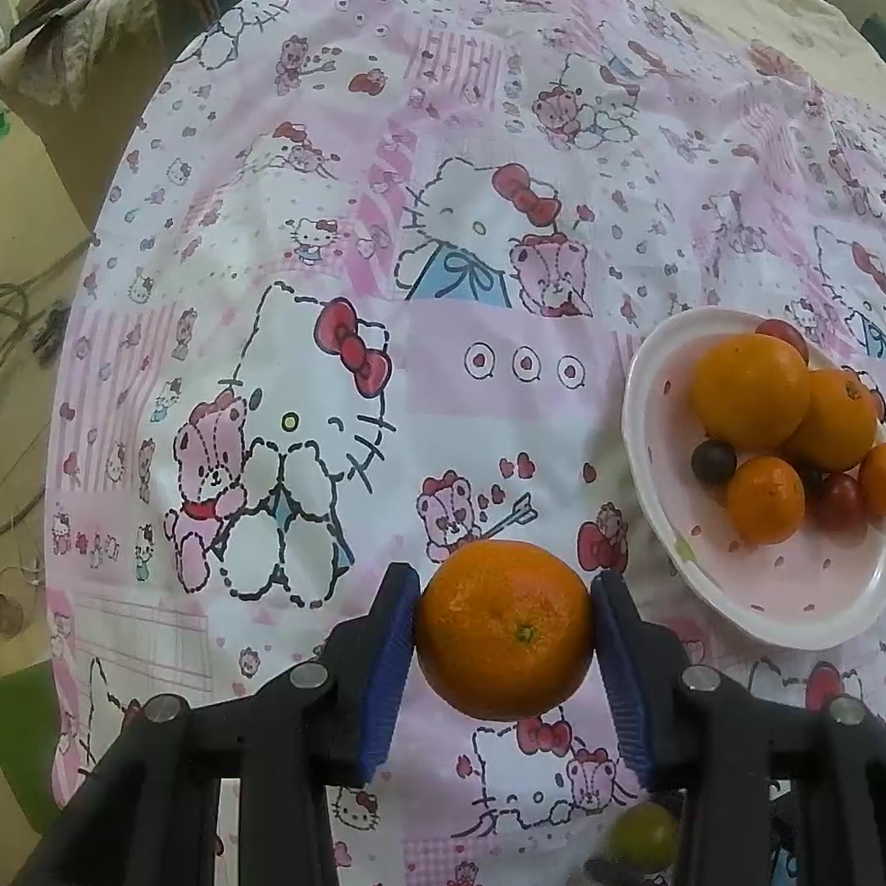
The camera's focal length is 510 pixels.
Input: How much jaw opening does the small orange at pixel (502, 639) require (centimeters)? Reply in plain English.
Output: From the image, the width of the small orange at pixel (502, 639) is estimated at 4 centimeters.
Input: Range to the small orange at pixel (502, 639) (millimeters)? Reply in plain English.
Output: Relative to the camera, the small orange at pixel (502, 639) sits at a depth of 100 millimeters.
